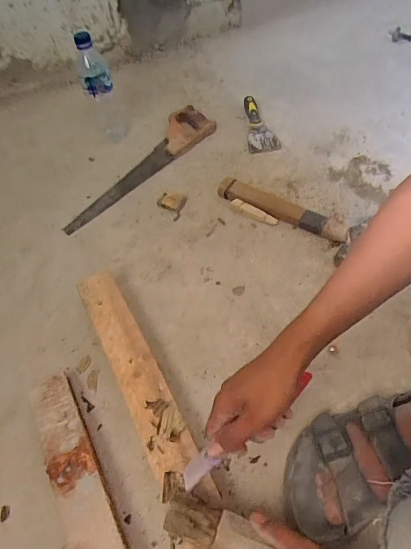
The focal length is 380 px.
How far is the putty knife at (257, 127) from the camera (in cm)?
89.9
